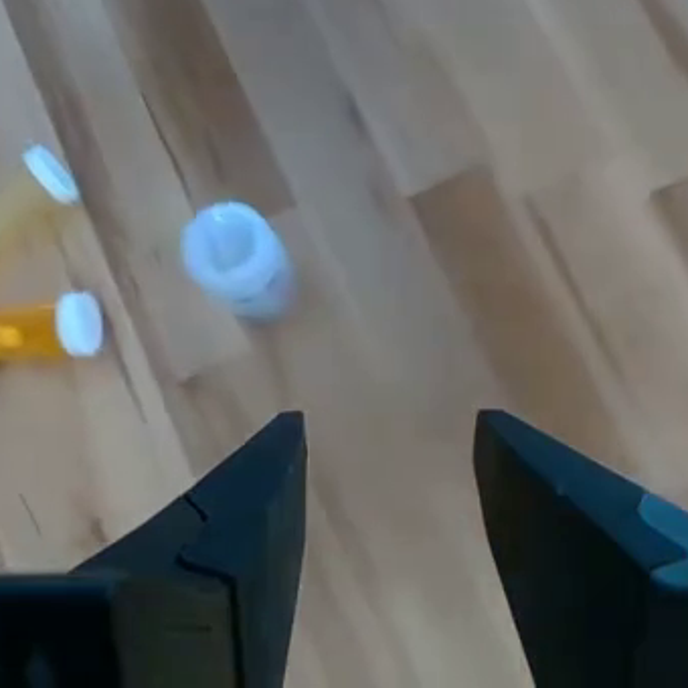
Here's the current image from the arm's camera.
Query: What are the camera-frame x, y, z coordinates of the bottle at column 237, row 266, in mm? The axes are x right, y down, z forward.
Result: (-35, -20, 226)
